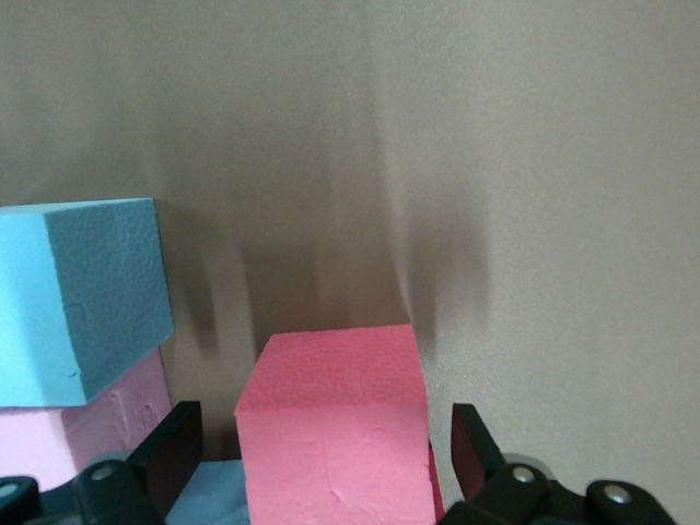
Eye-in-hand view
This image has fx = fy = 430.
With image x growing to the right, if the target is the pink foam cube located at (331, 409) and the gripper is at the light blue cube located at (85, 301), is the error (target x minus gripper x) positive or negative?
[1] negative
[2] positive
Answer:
2
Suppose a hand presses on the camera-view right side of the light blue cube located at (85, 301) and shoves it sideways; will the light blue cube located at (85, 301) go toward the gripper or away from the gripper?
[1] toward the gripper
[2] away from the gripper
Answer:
2
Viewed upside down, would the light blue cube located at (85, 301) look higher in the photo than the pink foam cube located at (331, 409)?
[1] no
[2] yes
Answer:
1
